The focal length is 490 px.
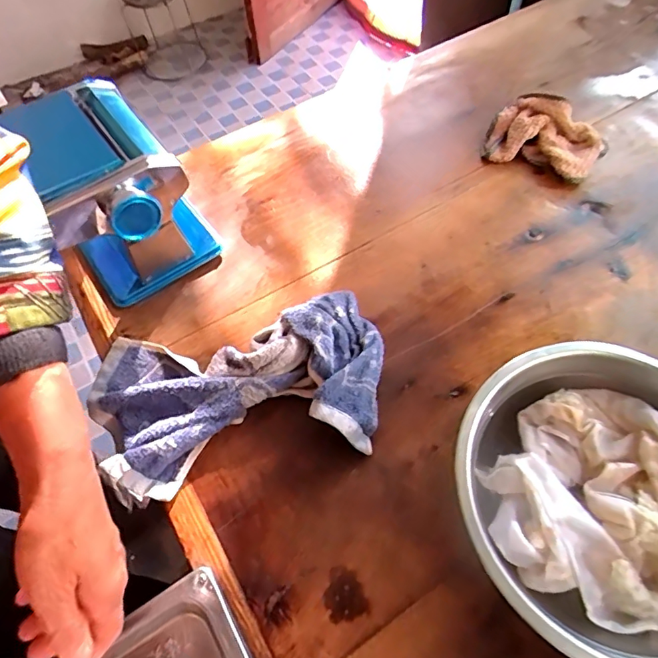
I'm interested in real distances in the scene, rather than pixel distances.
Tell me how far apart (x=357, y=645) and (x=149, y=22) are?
216.3cm

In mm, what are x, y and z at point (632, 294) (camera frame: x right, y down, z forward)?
(323, -37, 520)

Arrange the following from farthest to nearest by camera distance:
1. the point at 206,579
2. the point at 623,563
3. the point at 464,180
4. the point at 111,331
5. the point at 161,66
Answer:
the point at 161,66 > the point at 464,180 > the point at 111,331 > the point at 206,579 > the point at 623,563

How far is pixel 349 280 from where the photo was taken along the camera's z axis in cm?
53.9

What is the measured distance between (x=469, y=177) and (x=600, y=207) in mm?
165

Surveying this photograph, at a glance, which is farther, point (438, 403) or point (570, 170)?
point (570, 170)

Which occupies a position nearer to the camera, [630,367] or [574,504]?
[574,504]

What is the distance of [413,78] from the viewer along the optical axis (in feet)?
2.349

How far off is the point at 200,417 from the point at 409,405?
0.622ft

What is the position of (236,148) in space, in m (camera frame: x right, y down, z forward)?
(-0.125, -0.245, 0.660)

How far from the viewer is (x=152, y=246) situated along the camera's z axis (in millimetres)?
552

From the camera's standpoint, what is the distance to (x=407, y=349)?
1.618 feet

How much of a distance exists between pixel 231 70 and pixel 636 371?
73.81 inches

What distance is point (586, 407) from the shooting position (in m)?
0.392

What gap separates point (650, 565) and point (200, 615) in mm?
328

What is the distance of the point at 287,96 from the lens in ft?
6.224

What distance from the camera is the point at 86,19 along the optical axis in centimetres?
183.4

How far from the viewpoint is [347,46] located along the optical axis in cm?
207.4

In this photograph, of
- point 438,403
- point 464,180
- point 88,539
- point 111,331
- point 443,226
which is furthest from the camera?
point 464,180

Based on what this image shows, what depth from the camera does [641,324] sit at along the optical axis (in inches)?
19.74

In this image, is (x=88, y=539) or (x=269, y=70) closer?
(x=88, y=539)

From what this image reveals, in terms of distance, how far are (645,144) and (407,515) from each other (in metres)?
0.641

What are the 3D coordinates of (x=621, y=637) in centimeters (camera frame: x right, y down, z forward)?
(19.2, 20.2, 31.9)
